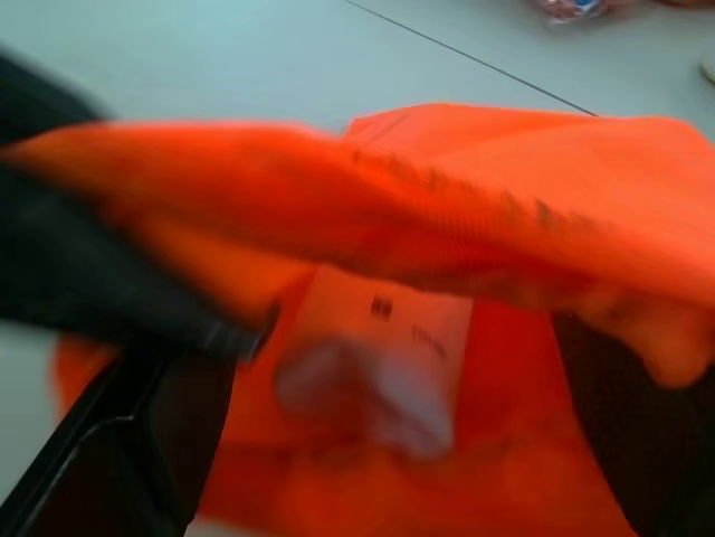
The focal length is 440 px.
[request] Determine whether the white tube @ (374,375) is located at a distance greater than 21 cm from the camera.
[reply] No
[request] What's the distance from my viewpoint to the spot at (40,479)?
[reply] About 5.2 cm
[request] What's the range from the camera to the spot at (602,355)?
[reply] About 7.0 cm
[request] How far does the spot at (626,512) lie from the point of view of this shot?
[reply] About 6.7 cm
